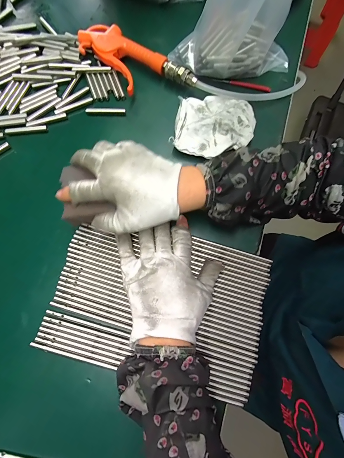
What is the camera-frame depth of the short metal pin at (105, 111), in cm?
34.5
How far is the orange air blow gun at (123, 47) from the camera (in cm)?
34.3
